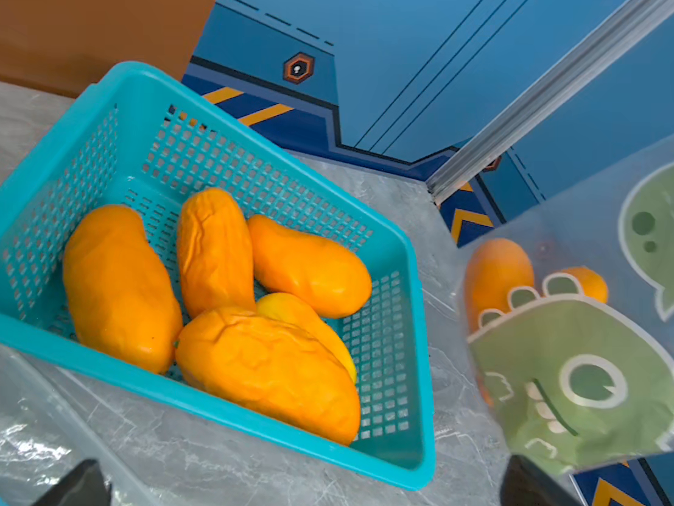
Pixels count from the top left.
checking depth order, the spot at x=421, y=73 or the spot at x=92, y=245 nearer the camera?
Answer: spot at x=92, y=245
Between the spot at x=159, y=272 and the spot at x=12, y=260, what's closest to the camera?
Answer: spot at x=12, y=260
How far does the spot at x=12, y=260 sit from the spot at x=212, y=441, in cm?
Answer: 19.8
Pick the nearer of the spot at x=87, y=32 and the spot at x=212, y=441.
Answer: spot at x=212, y=441
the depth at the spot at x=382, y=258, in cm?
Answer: 49.0
